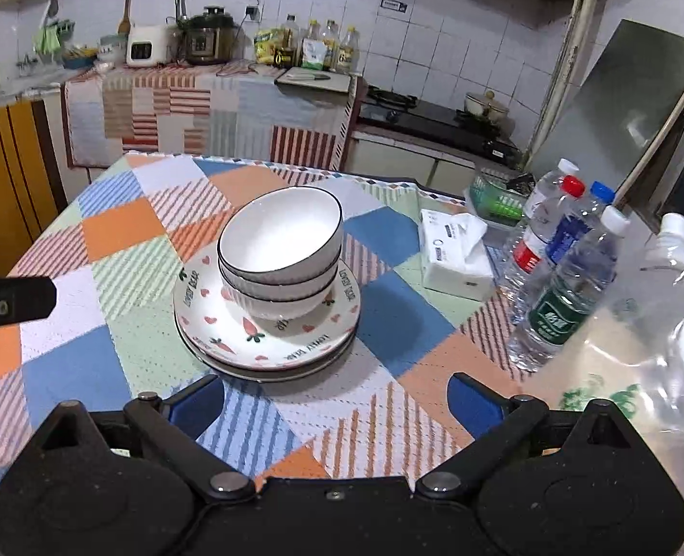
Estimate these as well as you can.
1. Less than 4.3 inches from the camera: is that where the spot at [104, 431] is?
yes
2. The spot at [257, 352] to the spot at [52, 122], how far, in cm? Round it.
It comes to 180 centimeters.
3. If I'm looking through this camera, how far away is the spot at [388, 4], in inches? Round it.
Roughly 51 inches from the viewpoint.
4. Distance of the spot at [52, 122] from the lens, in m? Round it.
Approximately 1.21 meters.
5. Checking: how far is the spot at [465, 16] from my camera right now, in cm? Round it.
The depth is 128 centimeters.
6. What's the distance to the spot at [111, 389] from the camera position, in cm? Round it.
About 30 centimeters.
